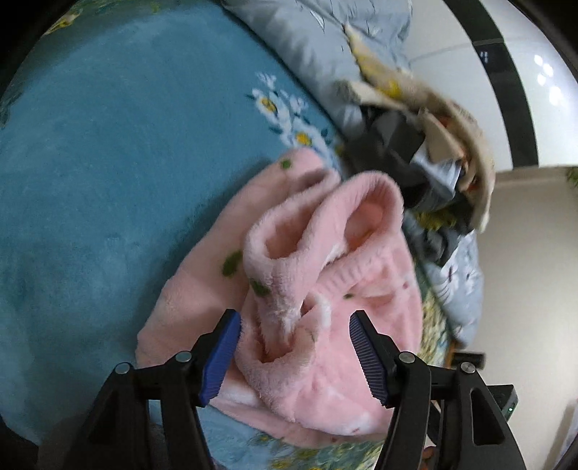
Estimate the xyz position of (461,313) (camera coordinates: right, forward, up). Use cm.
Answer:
(65.0, 65.4, -23.8)

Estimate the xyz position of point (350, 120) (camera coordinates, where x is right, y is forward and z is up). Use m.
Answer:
(0.085, 0.280, 0.196)

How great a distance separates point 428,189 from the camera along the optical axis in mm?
272

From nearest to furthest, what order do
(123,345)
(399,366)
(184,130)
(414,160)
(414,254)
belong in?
(399,366), (123,345), (184,130), (414,160), (414,254)

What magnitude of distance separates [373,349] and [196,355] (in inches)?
2.84

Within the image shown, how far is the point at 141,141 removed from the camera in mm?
136

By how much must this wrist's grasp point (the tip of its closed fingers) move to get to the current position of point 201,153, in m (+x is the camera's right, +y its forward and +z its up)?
(-0.082, 0.043, 0.123)

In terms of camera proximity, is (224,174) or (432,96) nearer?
(224,174)

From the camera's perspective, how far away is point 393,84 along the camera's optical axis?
0.277m

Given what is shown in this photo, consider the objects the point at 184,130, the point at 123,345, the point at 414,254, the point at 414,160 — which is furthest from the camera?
the point at 414,254

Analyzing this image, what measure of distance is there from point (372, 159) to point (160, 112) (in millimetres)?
274

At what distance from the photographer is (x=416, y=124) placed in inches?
10.73

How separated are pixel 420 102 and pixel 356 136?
159 mm

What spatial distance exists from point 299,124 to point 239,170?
11.7 cm

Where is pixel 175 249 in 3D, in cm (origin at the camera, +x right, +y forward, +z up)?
(-9.2, 15.6, 0.2)

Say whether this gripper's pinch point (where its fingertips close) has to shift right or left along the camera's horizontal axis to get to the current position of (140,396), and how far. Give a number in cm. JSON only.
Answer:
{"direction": "left", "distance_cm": 5.4}

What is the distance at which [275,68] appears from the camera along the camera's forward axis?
0.754 feet

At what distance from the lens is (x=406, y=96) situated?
0.279 m

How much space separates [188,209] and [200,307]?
8.6cm

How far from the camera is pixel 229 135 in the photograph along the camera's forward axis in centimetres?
19.2

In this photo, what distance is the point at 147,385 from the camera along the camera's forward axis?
56 millimetres

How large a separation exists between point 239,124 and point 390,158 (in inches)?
8.27

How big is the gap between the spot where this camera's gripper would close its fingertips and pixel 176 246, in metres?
0.103

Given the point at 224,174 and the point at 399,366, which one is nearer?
the point at 399,366

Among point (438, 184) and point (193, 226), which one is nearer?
point (193, 226)

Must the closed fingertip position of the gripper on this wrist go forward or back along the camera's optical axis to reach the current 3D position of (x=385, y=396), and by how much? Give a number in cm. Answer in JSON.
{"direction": "back", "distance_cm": 6.8}

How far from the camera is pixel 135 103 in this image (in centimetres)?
12.7
